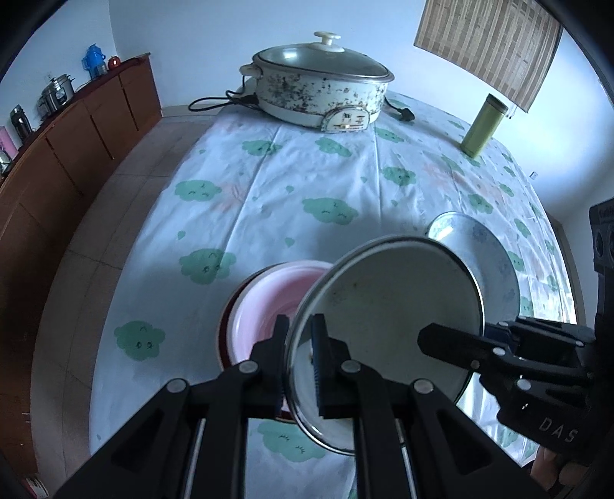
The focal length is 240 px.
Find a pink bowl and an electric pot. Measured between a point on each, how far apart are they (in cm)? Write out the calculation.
Pink bowl: at (265, 303), depth ~ 18.5 cm
Electric pot: at (319, 88), depth ~ 30.1 cm
Gap in the image plane ~ 31.7 cm
Depth gap = 30.1 - 18.5 = 11.6 cm
Straight-line distance = sqrt(gap in the image plane**2 + depth gap**2) = sqrt(31.7**2 + 11.6**2) = 33.8 cm
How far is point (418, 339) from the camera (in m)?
0.116
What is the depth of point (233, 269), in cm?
24.9
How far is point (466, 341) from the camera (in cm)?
9.0
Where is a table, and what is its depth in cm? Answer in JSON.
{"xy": [269, 184], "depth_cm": 31.1}
